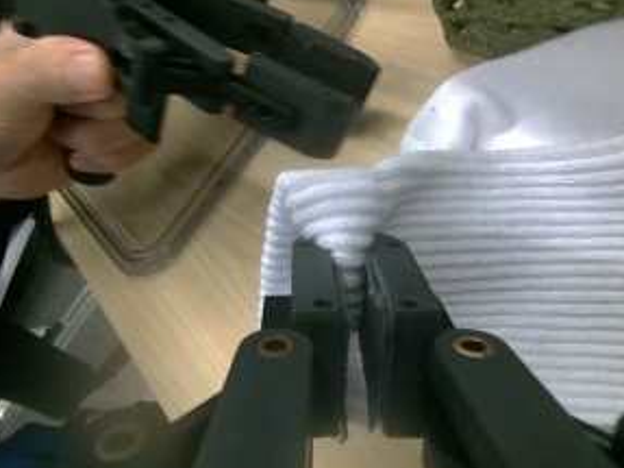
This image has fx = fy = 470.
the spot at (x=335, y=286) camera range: 86 mm.
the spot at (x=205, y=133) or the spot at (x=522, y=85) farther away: The spot at (x=205, y=133).
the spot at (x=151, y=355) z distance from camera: 217 mm.
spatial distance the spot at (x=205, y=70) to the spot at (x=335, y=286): 103 mm.
